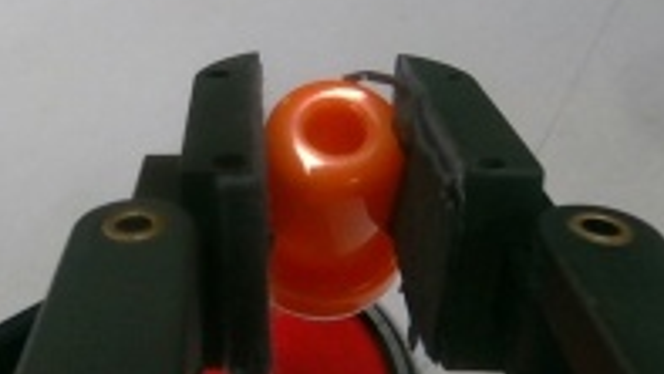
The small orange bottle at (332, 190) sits 0.098 m from the camera.
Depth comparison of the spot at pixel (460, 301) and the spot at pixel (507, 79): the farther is the spot at pixel (507, 79).
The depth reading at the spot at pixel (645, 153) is 0.226 m.
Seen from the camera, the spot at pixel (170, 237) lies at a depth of 0.070 m.
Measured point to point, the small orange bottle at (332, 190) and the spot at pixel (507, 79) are 0.155 m apart.
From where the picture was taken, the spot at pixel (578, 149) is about 0.221 m away.
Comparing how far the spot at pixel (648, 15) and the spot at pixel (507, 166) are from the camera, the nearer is the spot at pixel (507, 166).
